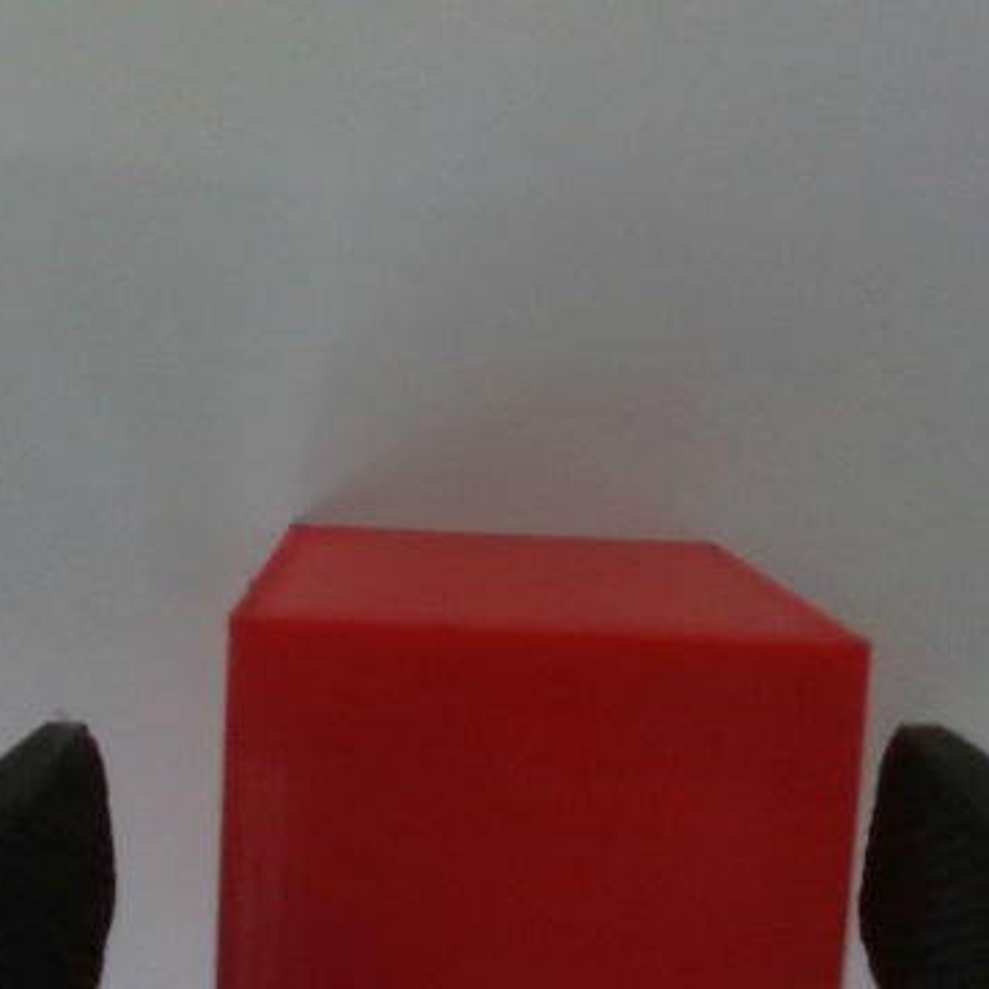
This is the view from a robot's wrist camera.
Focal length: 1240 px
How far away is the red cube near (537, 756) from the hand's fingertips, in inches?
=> 1.2 in
